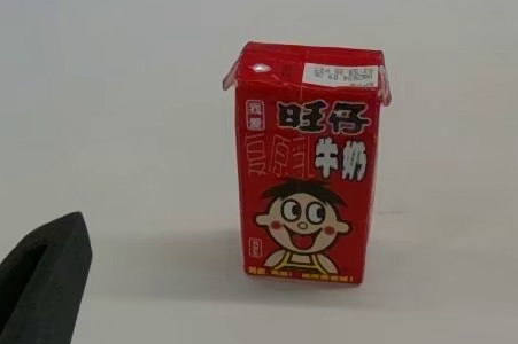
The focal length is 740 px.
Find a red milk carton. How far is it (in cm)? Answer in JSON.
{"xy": [314, 93], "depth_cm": 24.3}
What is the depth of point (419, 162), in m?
0.37
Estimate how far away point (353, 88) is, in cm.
24.2
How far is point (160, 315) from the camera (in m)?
0.28
